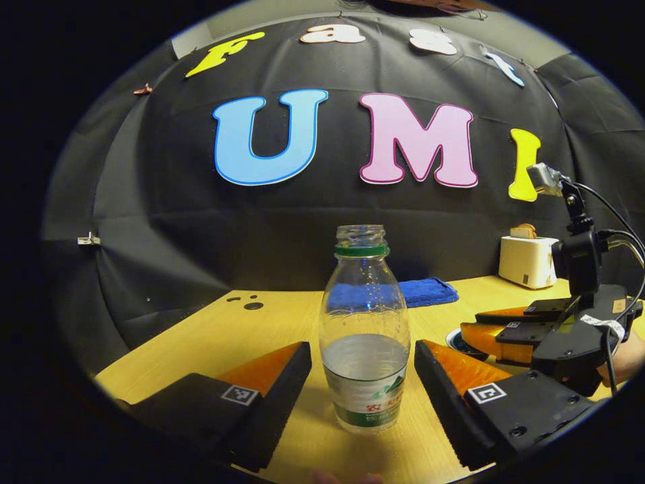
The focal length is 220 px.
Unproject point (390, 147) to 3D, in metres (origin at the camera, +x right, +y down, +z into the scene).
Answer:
(0.163, -0.278, 0.491)

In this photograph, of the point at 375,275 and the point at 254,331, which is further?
the point at 254,331

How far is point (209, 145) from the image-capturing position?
509 mm

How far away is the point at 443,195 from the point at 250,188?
523mm

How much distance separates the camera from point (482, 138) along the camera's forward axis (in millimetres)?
457

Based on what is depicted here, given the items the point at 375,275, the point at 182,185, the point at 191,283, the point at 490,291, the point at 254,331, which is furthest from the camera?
the point at 191,283

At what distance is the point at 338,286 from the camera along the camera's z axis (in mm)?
125

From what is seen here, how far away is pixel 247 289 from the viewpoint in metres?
0.643

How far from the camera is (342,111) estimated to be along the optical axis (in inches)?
18.85

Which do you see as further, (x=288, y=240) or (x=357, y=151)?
(x=288, y=240)

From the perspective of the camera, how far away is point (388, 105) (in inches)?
18.18

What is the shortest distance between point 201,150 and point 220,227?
274 millimetres

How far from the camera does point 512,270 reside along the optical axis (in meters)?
0.496

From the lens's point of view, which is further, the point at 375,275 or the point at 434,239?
the point at 434,239

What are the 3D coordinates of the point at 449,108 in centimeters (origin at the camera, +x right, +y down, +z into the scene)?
(35.0, -46.2, 44.3)

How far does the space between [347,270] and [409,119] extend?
0.563 metres

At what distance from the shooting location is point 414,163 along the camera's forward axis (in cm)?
49.8

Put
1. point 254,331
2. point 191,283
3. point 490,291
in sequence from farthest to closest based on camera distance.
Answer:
point 191,283, point 490,291, point 254,331

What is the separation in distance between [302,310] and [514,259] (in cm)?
66.5

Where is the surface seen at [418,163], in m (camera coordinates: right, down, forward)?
(0.242, -0.239, 0.496)

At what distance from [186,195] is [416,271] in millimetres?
742

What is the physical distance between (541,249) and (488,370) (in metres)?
0.595

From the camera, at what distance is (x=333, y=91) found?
0.466 metres
